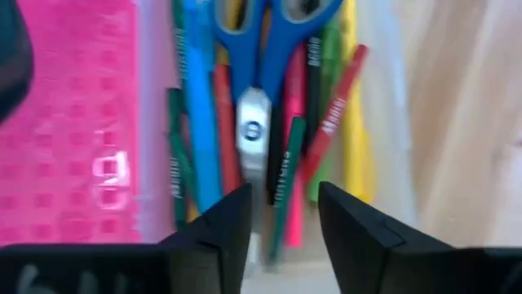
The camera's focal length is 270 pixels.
Operator: State the gripper-frame displacement from the fingertips to the pink lid at column 70, row 122.
Robot: left: 12.4 cm, up: 1.7 cm, forward: 5.3 cm
Operator: State the gripper-frame displacement from the fingertips to the blue-handled scissors at column 275, row 59.
Robot: left: 0.3 cm, up: 5.2 cm, forward: 5.5 cm
